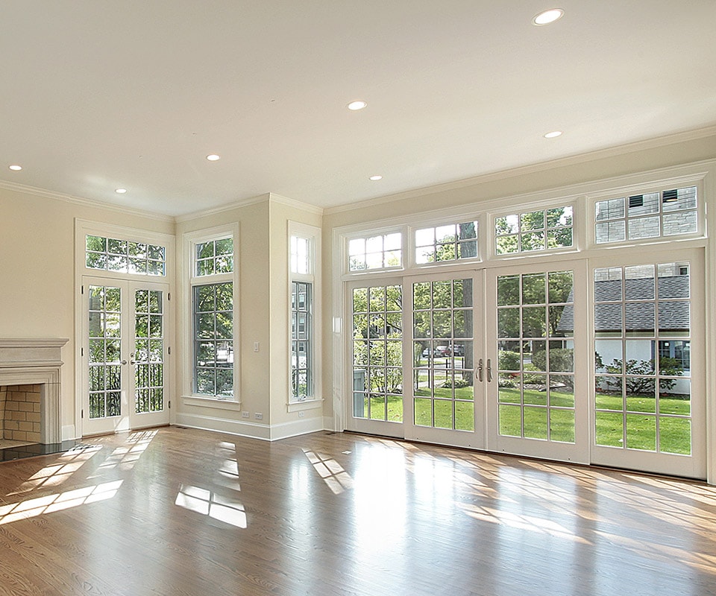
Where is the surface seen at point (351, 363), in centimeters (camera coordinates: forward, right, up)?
(723, -9, -89)

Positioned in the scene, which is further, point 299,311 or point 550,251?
point 299,311

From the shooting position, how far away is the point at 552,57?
349 centimetres

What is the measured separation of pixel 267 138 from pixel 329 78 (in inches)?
51.9

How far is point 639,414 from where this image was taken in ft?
16.6

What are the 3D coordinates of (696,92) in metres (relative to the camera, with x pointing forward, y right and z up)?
(4.06, 2.55, 1.55)

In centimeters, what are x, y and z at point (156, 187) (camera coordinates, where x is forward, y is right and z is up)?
(644, -240, 132)

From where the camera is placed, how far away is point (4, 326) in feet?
20.2

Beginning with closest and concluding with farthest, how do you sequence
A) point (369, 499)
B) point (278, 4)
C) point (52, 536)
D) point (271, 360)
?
1. point (278, 4)
2. point (52, 536)
3. point (369, 499)
4. point (271, 360)

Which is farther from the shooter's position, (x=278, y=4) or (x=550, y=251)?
(x=550, y=251)

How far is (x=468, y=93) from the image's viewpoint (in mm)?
4000

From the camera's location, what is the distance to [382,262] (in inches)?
276

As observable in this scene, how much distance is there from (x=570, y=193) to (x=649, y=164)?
736 mm

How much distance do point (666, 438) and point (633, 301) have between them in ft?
4.23

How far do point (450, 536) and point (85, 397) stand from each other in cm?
534

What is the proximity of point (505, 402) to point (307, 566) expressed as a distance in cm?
346

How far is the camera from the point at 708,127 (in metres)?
4.75

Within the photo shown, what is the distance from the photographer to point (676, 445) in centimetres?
489

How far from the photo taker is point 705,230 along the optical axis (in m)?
4.79

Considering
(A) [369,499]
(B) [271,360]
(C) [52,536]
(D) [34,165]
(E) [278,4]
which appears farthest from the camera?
(B) [271,360]

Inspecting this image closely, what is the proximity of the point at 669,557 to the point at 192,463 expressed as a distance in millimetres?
4141

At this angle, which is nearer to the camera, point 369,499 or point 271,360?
point 369,499

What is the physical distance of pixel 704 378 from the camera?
4.75 metres
